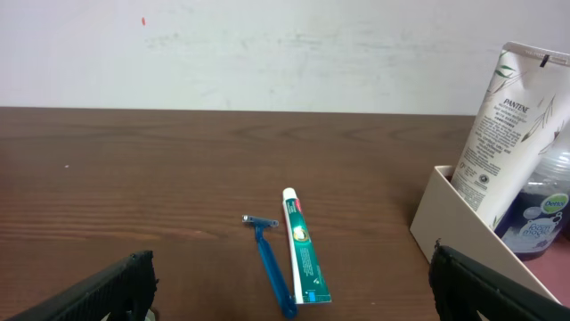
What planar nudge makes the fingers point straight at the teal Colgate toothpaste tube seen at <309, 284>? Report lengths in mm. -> 21 mm right, then 146 mm down
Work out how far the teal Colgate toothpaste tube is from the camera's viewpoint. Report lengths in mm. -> 264 mm
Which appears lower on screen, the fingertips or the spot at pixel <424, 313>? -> the spot at pixel <424, 313>
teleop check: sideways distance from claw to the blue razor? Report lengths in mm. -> 30 mm left
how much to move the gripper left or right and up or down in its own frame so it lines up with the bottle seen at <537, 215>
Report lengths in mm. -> 236 mm right, then 92 mm down
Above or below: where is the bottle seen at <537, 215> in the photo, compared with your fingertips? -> above
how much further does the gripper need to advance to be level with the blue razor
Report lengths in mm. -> 199 mm
